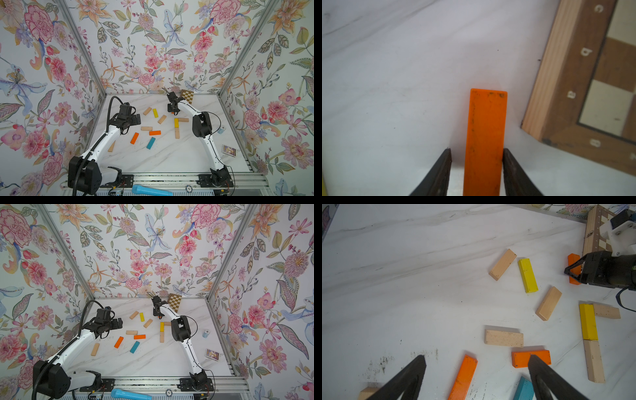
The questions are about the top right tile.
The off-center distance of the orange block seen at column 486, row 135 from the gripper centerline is 0.7 centimetres to the right.
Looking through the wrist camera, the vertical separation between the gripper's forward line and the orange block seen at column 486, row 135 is 2.6 centimetres up.
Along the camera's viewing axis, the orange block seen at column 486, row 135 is 8.1 centimetres out.
